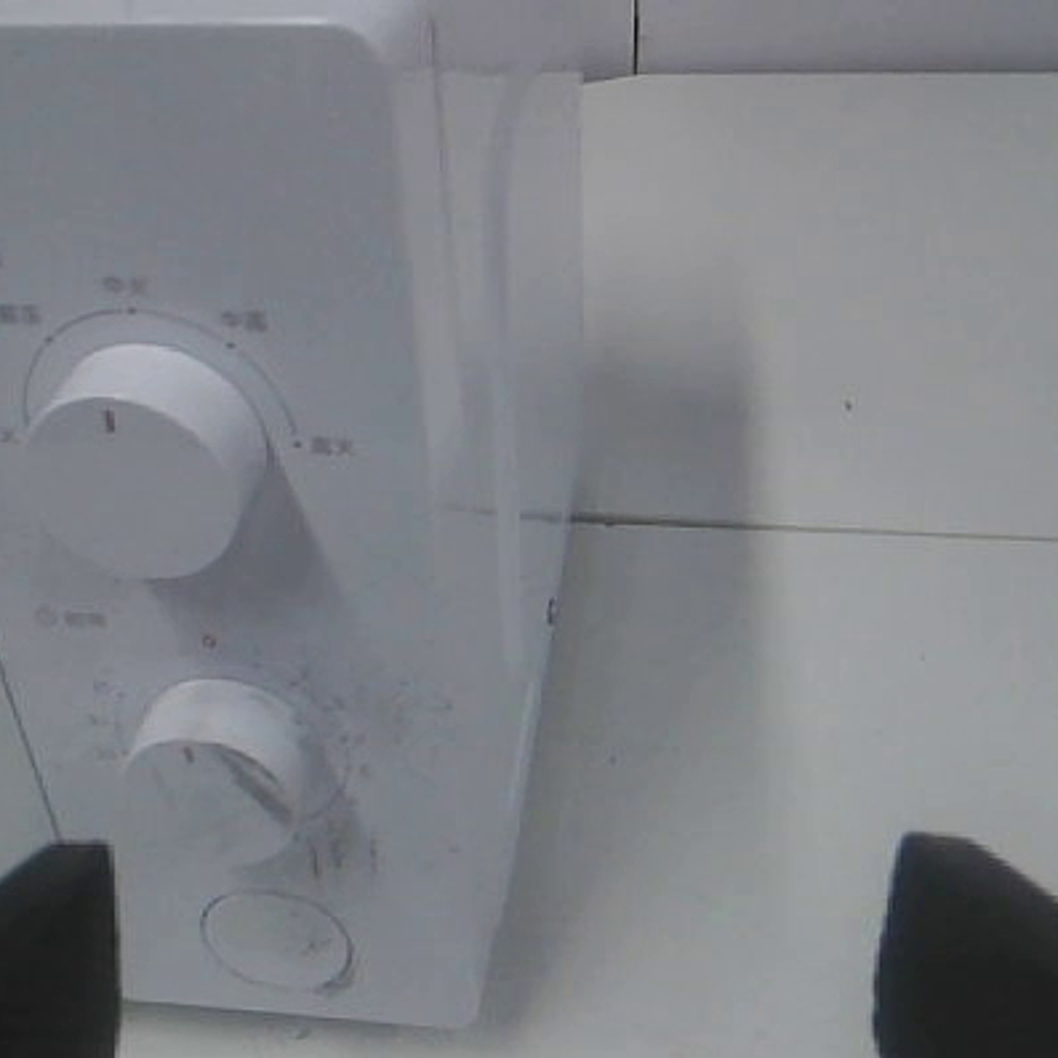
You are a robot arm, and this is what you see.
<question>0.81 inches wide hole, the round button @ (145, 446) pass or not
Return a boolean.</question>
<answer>False</answer>
